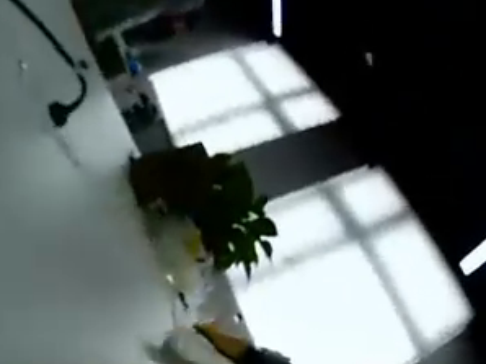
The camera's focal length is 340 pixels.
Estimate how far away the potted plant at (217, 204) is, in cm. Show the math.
Real span: about 47.6 cm
Edges: (155, 153), (272, 250)
Apparent span = sqrt((272 - 155)^2 + (250 - 153)^2) = 152 px
Depth = focal length * real span / apparent span = 340 * 47.6 / 152 = 106.5 cm
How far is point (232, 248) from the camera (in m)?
1.061
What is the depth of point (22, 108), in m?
0.292
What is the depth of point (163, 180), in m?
0.989
